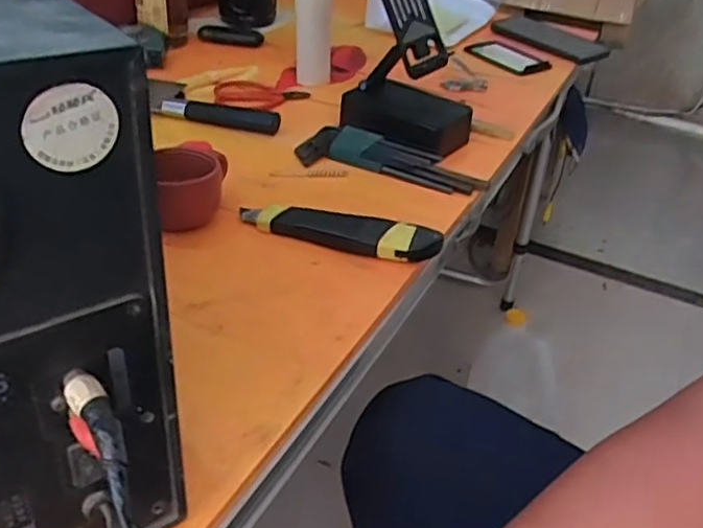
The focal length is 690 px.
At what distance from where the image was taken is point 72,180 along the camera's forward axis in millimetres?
216

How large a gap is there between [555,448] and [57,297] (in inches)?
14.19

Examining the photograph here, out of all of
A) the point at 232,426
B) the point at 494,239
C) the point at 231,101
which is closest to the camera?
the point at 232,426

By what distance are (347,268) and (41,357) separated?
0.296 meters

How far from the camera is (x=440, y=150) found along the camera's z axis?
65.1cm

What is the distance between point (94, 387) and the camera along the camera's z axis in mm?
243

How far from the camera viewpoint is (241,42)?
903mm

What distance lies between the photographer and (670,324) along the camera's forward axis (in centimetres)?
122.6

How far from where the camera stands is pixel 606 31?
0.999 m

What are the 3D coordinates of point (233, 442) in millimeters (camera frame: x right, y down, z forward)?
(-63, 95, 373)

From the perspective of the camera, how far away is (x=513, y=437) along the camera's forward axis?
0.485 meters

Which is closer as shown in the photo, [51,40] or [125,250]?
[51,40]

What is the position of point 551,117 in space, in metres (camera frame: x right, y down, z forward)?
(0.232, -0.170, 0.794)

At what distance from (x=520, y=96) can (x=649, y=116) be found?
4.106 ft

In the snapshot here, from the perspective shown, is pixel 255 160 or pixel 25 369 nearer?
pixel 25 369

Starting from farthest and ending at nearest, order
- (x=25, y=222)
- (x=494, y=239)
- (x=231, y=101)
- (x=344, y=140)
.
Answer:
(x=494, y=239), (x=231, y=101), (x=344, y=140), (x=25, y=222)

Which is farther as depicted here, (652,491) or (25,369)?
(652,491)

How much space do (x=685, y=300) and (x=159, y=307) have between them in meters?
1.324

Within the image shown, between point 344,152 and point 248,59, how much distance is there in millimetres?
293

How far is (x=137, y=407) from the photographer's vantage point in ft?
0.901

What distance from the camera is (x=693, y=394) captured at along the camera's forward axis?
319 mm

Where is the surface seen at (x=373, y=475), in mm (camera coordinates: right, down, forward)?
(16, 152, 501)

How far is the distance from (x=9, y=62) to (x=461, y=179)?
0.478m
